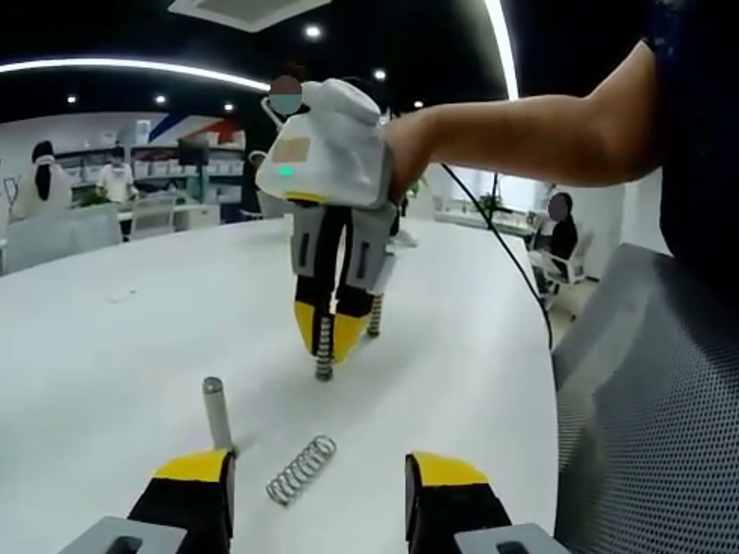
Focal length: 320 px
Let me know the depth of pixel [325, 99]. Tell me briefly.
The scene depth at pixel [325, 99] is 15.3 cm.
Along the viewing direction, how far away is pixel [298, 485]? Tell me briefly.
The image puts pixel [298, 485] at a depth of 15.0 cm.
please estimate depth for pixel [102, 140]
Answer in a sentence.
From where the picture was taken, pixel [102, 140] is about 297.0 cm away.
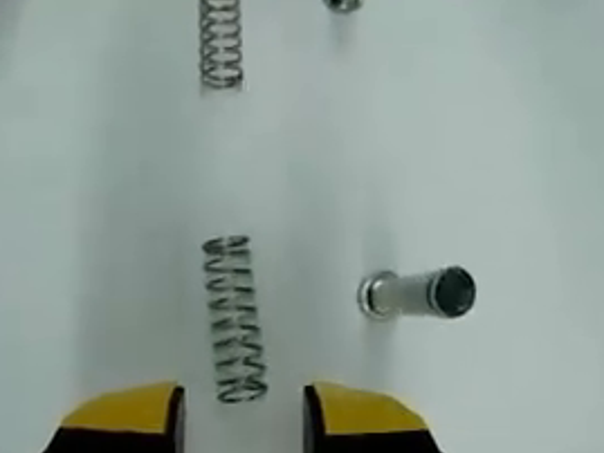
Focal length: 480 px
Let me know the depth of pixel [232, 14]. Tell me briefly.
The scene depth at pixel [232, 14] is 16.6 cm.
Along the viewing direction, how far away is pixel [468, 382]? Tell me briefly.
The image puts pixel [468, 382] at a depth of 15.5 cm.
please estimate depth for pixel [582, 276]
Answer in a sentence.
From where the picture was taken, pixel [582, 276] is about 16.8 cm away.
